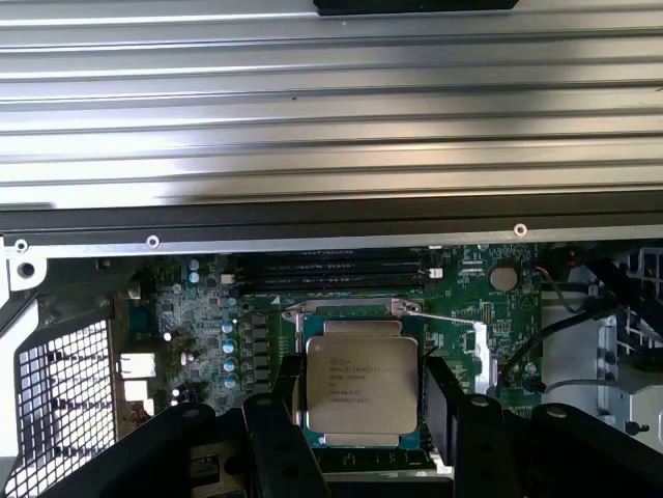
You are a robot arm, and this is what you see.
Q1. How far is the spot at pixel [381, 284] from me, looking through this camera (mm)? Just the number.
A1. 302

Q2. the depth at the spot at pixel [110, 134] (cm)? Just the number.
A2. 32

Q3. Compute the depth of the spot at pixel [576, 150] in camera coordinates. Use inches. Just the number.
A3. 13

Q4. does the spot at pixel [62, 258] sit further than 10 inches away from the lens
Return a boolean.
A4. False

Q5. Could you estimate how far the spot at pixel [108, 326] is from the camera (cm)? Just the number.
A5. 27

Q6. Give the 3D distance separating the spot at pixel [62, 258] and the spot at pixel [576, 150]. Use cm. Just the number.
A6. 36

